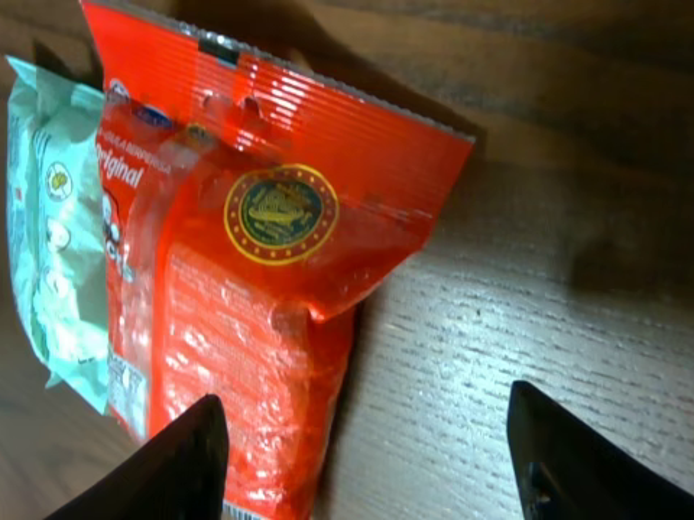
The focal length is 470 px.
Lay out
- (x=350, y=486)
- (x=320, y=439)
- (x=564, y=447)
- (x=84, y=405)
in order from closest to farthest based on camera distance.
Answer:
(x=564, y=447) → (x=320, y=439) → (x=350, y=486) → (x=84, y=405)

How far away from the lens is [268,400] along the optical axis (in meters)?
0.130

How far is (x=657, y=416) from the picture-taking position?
4.29 inches

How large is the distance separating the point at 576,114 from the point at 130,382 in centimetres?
15.5

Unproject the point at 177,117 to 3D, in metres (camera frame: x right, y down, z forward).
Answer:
(-0.049, -0.041, 0.135)

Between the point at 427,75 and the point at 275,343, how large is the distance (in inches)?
3.04

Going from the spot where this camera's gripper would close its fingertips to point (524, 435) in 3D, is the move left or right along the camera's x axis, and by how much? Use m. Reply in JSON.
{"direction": "right", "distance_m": 0.027}

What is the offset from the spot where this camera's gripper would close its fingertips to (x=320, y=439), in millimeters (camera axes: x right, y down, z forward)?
(-10, 20, 47)

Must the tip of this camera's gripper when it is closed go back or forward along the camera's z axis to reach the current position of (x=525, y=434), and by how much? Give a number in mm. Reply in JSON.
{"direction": "back", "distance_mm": 20}

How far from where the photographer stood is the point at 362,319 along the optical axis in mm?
146

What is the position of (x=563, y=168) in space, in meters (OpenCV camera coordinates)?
(0.050, -0.021, 0.107)

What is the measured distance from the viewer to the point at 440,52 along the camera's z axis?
0.376 ft

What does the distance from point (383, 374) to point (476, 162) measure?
0.232 feet

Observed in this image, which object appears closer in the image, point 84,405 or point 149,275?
point 149,275

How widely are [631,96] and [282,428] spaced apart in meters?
0.119

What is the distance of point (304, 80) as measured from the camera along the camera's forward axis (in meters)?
0.118

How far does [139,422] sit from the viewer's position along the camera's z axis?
0.164 metres

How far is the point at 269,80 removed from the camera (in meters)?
0.120

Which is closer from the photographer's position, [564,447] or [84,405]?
[564,447]

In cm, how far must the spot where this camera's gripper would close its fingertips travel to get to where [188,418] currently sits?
3.3

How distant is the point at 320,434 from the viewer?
0.462ft

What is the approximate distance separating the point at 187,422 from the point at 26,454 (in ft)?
1.027

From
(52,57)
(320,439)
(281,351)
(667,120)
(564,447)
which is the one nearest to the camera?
(564,447)

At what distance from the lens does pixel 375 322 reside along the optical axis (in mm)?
144

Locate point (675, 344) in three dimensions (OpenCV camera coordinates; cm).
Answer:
(7.4, 1.9, 10.3)

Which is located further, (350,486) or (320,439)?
(350,486)
